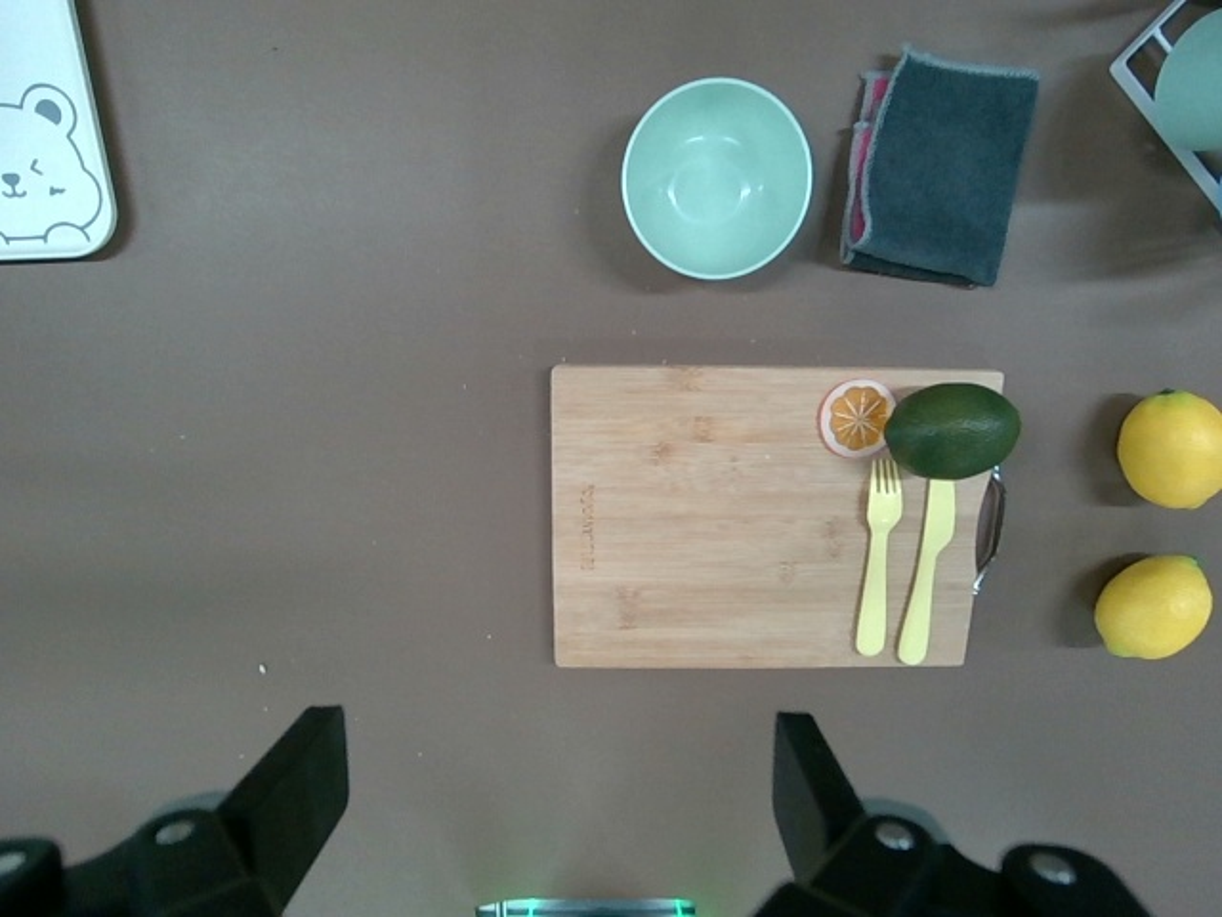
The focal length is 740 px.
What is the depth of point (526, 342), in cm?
53.7
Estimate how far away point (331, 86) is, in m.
0.49
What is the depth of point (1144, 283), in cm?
52.9
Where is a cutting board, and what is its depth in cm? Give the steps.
Pixel: (726, 518)
Opposite edges: (776, 369), (776, 667)
Apparent span = 667 − 369 = 298 px
Real span ≈ 23.7 cm
Depth = focal length × real span / apparent span = 740 × 23.7 / 298 = 58.9 cm
